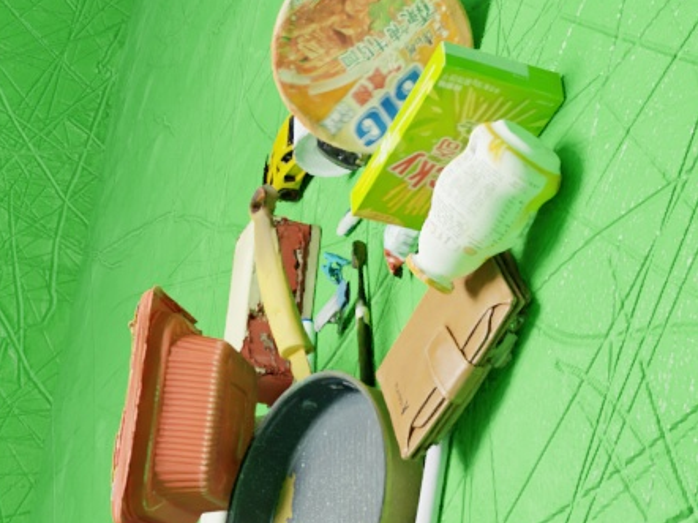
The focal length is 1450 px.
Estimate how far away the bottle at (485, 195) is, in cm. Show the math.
Edges: (533, 134), (425, 283)
True size ≈ 11.2 cm
Apparent size = √((533 - 425)² + (283 - 134)²) = 184 px
Depth = focal length × true size / apparent size = 1450 × 11.2 / 184 = 88.3 cm
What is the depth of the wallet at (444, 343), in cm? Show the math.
Edges: (517, 267), (391, 426)
True size ≈ 12.9 cm
Apparent size = √((517 - 391)² + (426 - 267)²) = 203 px
Depth = focal length × true size / apparent size = 1450 × 12.9 / 203 = 92.1 cm
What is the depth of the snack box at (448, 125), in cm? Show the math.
Edges: (509, 59), (406, 228)
True size ≈ 13.0 cm
Apparent size = √((509 - 406)² + (228 - 59)²) = 198 px
Depth = focal length × true size / apparent size = 1450 × 13.0 / 198 = 95.2 cm
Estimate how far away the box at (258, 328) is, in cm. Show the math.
Edges: (284, 218), (261, 404)
True size ≈ 17.5 cm
Apparent size = √((284 - 261)² + (404 - 218)²) = 187 px
Depth = focal length × true size / apparent size = 1450 × 17.5 / 187 = 135.7 cm
